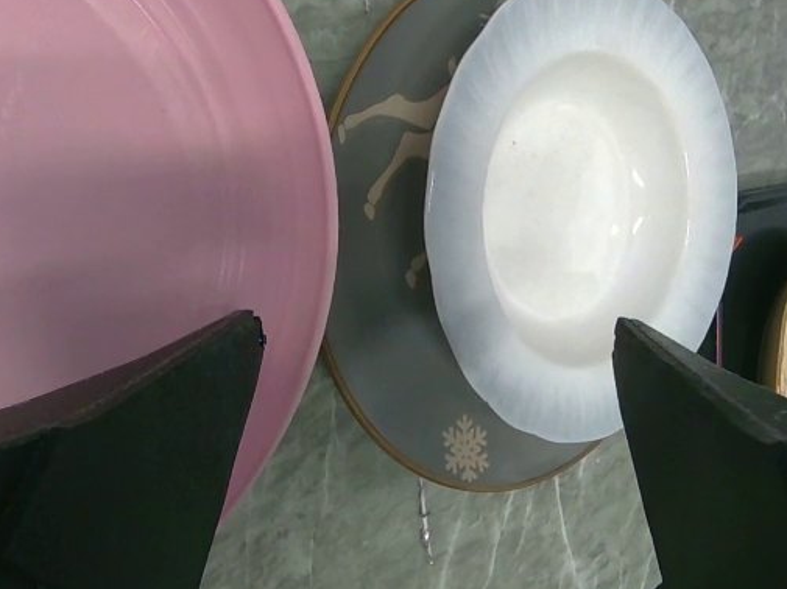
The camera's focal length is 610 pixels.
(1) With the camera held level facing north, which way from centre lies the pink plate @ (148, 170), east or west?
Solution: west
(2) Going by the picture, should the pink plate @ (148, 170) be shifted left or right to make it less off-centre?
Solution: right
